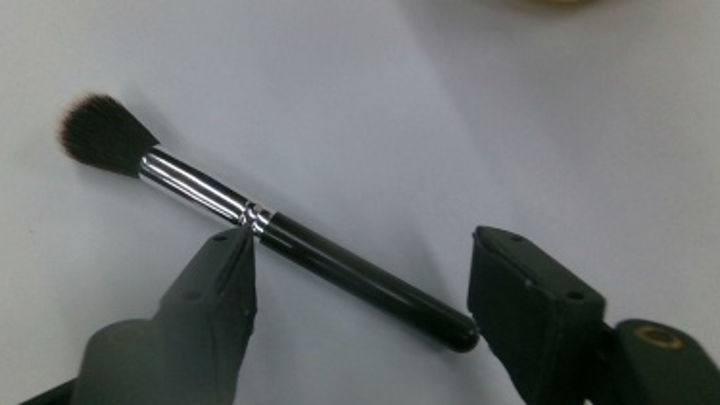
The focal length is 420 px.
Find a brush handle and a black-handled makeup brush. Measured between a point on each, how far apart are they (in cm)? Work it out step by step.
Brush handle: at (287, 237), depth ~ 13.2 cm
Black-handled makeup brush: at (106, 139), depth ~ 13.4 cm
Difference across the image ~ 6.6 cm
Depth difference = 13.4 - 13.2 = 0.2 cm
Total distance = sqrt(difference across the image**2 + depth difference**2) = sqrt(6.6**2 + 0.2**2) = 6.6 cm
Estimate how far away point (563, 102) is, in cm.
14.0
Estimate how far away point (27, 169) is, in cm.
14.9
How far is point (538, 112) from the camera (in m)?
0.140
